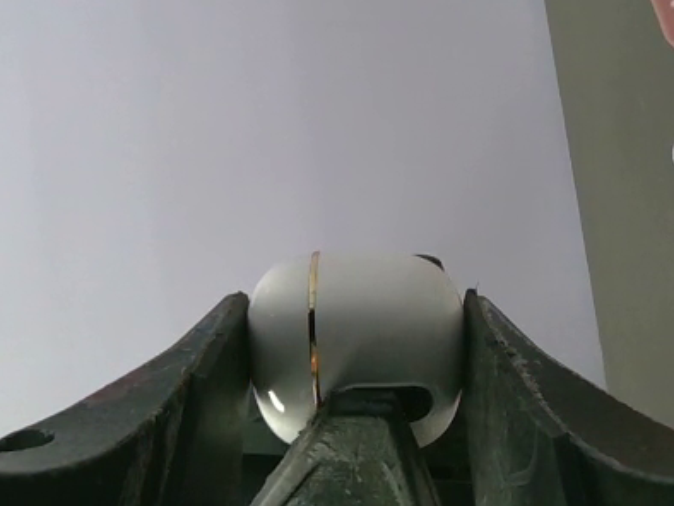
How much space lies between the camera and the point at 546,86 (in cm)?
73.8

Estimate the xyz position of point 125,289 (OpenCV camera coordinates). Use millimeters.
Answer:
(-227, 39, 742)

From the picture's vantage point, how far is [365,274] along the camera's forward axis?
0.435ft

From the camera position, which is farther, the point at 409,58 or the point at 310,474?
the point at 409,58

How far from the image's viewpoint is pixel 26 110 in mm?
752

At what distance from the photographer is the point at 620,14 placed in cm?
52.4

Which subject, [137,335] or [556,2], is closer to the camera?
[556,2]

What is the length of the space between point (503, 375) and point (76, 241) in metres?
0.716

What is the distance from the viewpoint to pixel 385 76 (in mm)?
746

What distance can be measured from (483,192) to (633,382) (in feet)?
0.827

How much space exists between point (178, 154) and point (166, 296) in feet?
0.512

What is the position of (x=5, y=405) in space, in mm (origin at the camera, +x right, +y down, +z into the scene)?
(-350, 161, 738)

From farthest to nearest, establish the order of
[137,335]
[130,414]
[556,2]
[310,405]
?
[137,335]
[556,2]
[310,405]
[130,414]

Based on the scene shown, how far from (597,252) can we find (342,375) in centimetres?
58.9

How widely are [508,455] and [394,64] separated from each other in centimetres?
69.7

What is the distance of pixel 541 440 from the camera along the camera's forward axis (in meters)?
0.076

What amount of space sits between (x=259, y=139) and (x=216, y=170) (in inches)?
2.29

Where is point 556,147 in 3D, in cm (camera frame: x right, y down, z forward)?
(24.7, -11.8, 73.4)

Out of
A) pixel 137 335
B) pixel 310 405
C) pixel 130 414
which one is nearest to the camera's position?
pixel 130 414

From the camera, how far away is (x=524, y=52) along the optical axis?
74.1cm

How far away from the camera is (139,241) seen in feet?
2.442

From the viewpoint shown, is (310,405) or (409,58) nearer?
(310,405)

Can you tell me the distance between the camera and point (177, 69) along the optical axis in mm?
752
